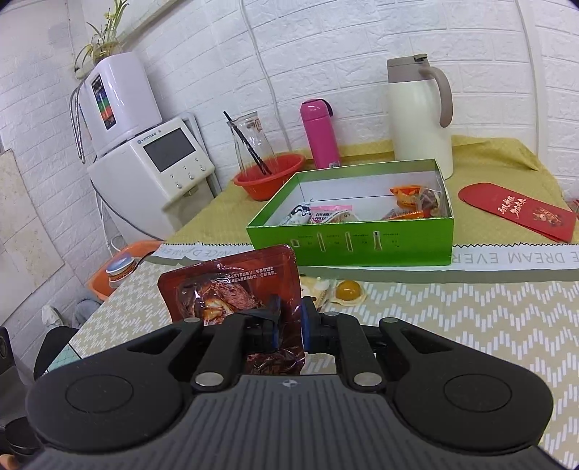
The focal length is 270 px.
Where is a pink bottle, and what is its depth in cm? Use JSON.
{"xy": [320, 133], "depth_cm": 57.9}
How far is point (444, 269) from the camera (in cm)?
29.4
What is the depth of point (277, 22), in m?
0.52
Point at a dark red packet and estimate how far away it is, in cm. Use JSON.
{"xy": [231, 285], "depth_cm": 15.2}
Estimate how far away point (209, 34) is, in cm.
59.2
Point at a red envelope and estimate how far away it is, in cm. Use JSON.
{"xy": [517, 209], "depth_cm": 32.7}
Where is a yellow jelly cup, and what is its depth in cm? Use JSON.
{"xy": [349, 289], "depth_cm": 30.3}
